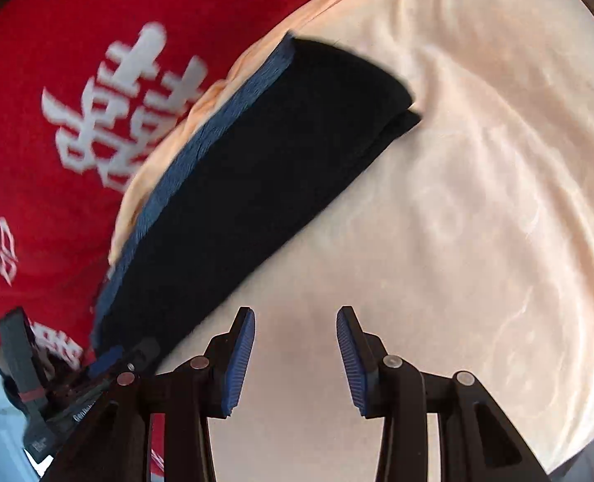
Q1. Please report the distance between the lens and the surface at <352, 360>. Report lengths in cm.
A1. 8.7 cm

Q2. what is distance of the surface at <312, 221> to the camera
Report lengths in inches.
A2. 7.0 in

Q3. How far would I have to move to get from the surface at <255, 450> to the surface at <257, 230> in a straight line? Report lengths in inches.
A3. 7.5 in

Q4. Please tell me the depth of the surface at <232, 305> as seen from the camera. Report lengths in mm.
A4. 188 mm

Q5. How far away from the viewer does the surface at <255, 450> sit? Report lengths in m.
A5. 0.161 m

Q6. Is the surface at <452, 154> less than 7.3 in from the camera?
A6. yep

